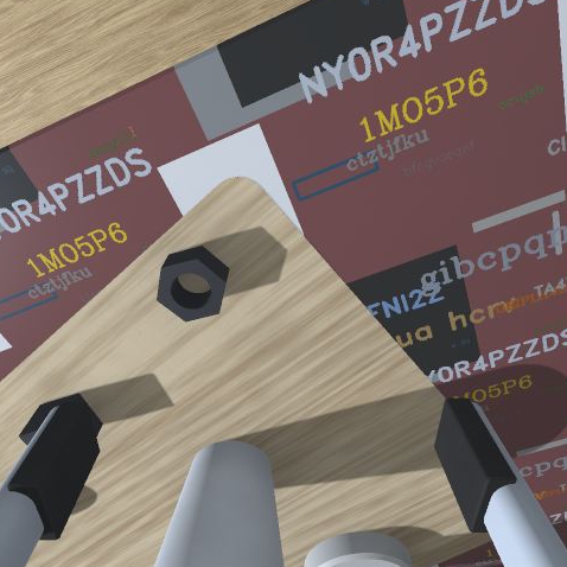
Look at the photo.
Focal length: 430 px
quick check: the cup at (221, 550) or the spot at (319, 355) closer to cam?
the cup at (221, 550)
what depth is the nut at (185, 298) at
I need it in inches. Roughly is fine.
about 9in
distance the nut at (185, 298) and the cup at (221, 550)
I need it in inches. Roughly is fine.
about 5in
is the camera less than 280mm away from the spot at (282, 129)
yes
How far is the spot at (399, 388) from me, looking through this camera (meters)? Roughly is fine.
about 0.27m
